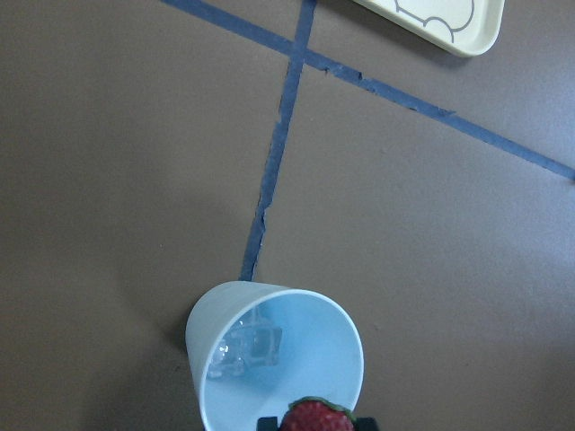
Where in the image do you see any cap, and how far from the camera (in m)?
I don't see the cap anywhere in the frame.
